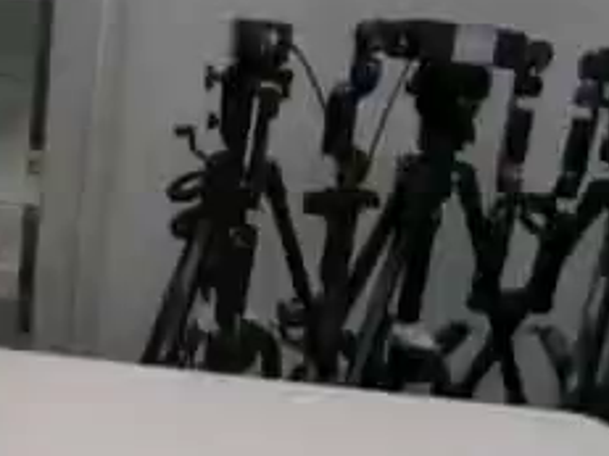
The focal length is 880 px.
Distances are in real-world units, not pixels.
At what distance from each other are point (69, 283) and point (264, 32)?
0.644m

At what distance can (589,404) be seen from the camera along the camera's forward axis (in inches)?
47.48

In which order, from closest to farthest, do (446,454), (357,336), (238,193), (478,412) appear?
(446,454)
(478,412)
(238,193)
(357,336)

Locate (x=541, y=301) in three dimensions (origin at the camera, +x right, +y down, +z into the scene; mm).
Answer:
(345, 115, 1421)

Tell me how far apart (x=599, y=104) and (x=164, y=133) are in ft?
2.202

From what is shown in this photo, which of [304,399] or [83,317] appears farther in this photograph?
[83,317]

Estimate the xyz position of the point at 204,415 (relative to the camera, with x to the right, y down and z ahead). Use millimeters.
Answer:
(-64, 120, 555)

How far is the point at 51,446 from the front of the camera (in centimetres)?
47.1

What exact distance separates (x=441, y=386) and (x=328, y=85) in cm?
57.4

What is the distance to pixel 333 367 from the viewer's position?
1.219 m

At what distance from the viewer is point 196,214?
3.734 ft

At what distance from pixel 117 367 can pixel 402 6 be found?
1.144 meters

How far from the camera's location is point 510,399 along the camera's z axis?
1.333m

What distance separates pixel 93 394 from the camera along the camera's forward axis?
556 mm

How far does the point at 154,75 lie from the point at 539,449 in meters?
1.091

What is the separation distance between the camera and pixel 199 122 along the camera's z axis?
154.2 centimetres

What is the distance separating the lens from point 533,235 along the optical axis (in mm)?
1578

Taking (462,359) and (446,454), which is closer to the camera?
(446,454)

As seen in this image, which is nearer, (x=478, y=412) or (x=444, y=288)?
(x=478, y=412)

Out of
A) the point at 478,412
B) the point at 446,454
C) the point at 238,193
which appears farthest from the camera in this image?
the point at 238,193

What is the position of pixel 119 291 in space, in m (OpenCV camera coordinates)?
(-0.332, 0.112, 1.547)

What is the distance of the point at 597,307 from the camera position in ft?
4.048

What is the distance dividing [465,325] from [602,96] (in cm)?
38.6
